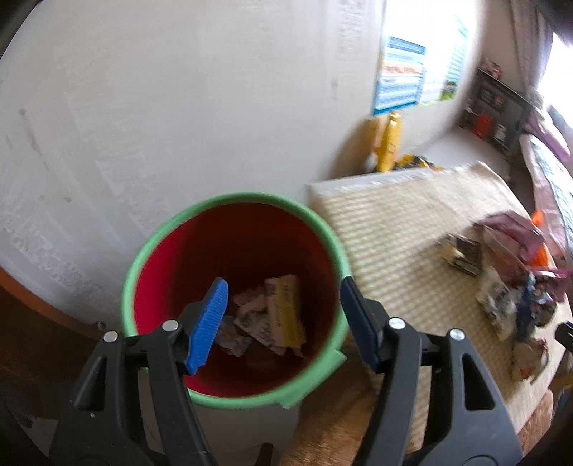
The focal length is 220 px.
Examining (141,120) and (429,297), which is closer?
(429,297)

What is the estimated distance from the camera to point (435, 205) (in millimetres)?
299

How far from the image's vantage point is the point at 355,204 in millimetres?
299

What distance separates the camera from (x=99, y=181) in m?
0.258

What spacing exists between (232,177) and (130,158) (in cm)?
21.8

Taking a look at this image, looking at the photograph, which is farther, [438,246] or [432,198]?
[432,198]

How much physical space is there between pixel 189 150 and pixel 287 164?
0.835 ft

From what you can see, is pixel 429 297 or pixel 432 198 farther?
pixel 432 198

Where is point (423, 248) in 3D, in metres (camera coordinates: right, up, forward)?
(0.185, -0.030, 0.252)

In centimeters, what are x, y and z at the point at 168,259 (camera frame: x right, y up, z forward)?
(-15.6, -4.6, 26.5)

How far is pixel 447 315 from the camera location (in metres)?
0.193

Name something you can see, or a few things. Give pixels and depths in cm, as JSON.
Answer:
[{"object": "beige woven mat", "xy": [405, 222], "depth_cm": 27.9}, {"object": "yellow printed wrapper", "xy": [276, 315], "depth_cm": 34.0}]

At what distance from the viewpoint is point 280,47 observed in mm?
300

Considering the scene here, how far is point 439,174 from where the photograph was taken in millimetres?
350

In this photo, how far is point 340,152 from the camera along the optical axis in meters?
0.637

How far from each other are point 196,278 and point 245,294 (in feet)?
0.335

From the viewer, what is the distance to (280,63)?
1.069 feet

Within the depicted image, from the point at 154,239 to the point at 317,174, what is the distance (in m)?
0.504
